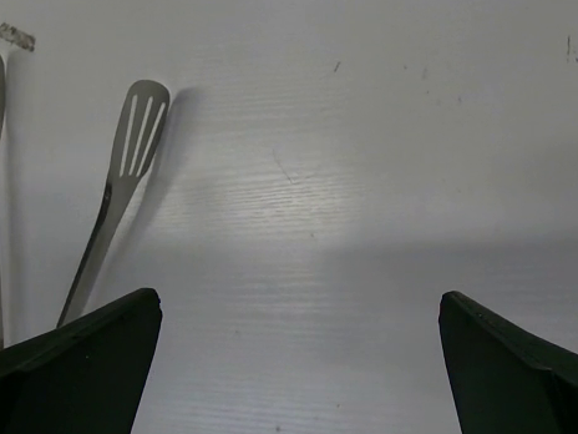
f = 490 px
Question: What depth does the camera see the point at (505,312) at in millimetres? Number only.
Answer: 249

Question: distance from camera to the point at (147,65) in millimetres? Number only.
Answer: 295

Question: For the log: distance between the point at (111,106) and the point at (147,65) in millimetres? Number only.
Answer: 34

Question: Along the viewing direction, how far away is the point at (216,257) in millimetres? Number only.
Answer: 289

